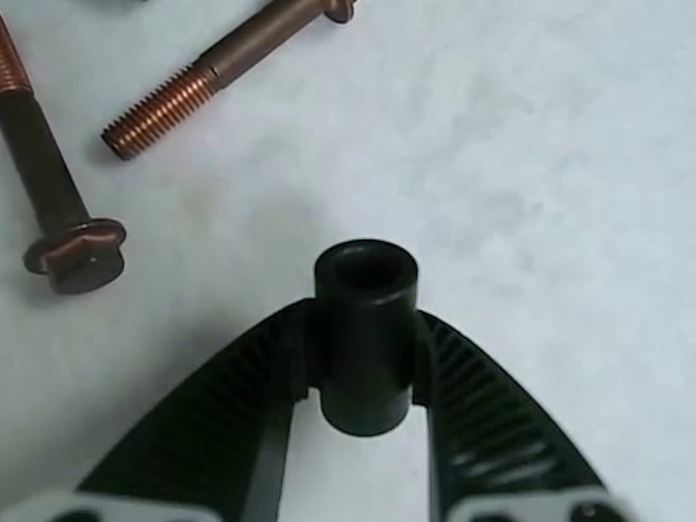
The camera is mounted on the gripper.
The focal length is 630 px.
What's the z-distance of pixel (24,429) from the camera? 138 millimeters.
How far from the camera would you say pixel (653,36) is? 180 millimeters.
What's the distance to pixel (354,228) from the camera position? 156 millimeters.
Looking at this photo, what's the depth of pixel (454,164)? 164 millimeters.
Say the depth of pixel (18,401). 140 millimeters.
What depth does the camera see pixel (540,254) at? 161 millimeters.
